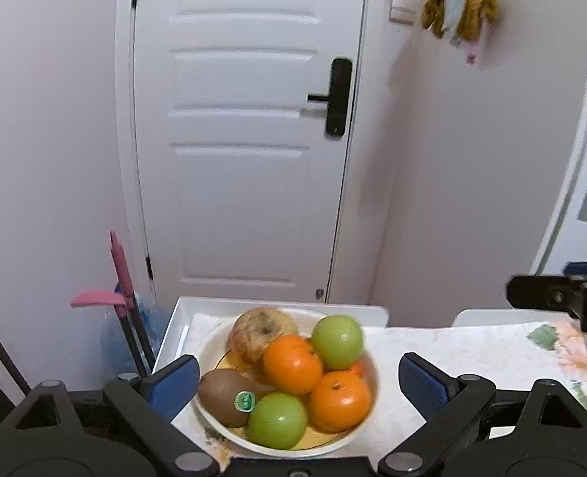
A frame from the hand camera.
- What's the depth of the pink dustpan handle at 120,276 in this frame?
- 53.0 cm
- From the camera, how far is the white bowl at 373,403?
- 31.2 cm
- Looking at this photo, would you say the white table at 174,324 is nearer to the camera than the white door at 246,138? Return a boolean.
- true
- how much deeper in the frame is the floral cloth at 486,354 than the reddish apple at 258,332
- 7.0 cm
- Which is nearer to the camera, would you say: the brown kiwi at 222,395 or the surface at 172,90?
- the brown kiwi at 222,395
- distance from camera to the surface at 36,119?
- 66.6 cm
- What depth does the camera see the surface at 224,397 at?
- 29.2 cm
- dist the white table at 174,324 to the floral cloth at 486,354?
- 42.6 cm
